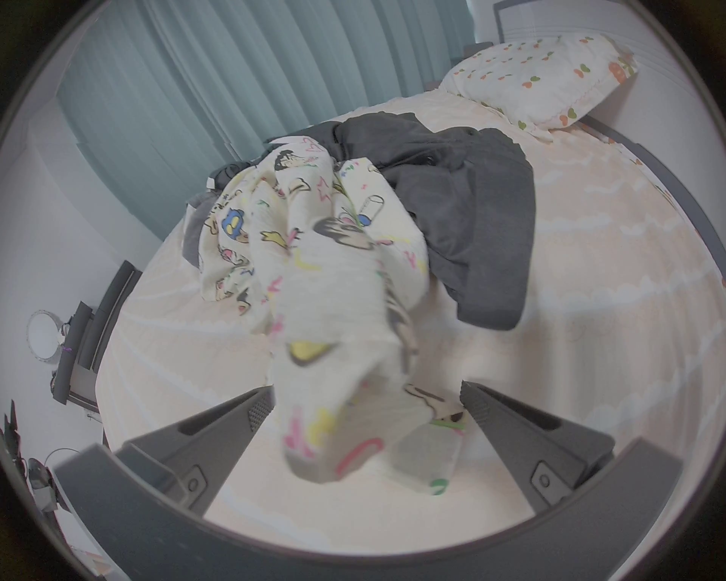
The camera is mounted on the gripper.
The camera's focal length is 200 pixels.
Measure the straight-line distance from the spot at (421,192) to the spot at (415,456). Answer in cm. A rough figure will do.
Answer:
The straight-line distance between the spot at (421,192) and the spot at (415,456) is 17cm.
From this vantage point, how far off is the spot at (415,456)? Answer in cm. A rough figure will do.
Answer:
From the lens, the spot at (415,456) is about 9cm away.
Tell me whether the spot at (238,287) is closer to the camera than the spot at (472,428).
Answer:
no
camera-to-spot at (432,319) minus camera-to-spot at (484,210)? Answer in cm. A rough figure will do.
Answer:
The depth gap between the spot at (484,210) and the farther spot at (432,319) is 3cm.
